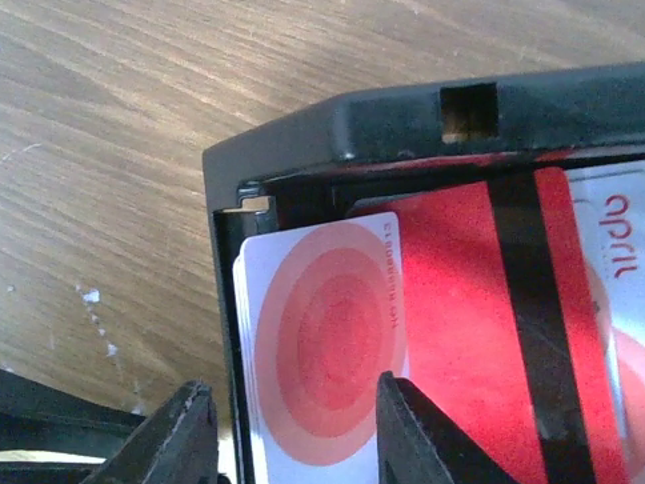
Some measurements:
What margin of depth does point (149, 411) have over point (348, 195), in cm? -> I'd say 3.3cm.
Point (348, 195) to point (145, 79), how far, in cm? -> It's about 7.3cm.
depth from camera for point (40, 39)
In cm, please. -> Approximately 15.8cm.
